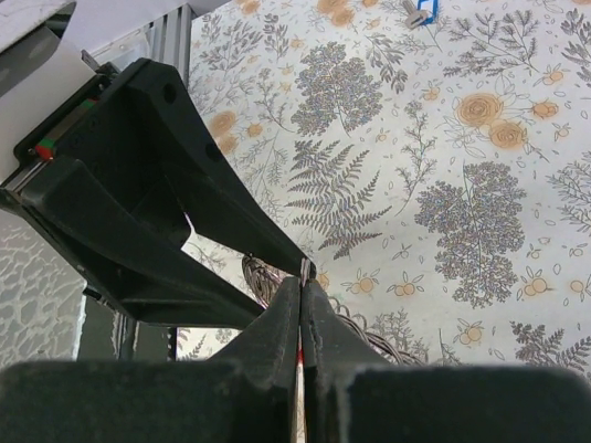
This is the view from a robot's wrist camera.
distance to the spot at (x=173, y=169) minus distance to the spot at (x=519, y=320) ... -0.11 metres.
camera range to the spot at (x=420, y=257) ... 0.36 metres.
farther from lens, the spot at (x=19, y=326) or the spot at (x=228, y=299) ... The spot at (x=19, y=326).
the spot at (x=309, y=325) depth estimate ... 0.10 metres.
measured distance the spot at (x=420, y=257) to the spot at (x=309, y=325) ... 0.28 metres.
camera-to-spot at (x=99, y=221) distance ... 0.16 metres.
